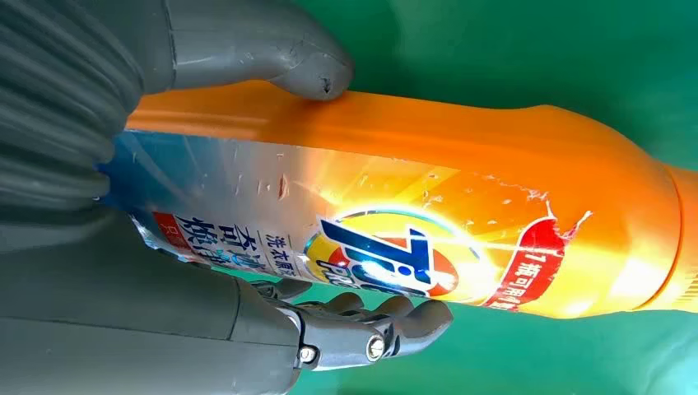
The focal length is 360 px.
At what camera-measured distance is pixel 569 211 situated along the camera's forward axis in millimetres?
104

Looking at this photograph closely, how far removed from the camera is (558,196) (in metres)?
0.104

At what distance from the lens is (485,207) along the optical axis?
0.106m

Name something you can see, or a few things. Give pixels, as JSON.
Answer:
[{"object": "bottle", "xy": [461, 197]}]
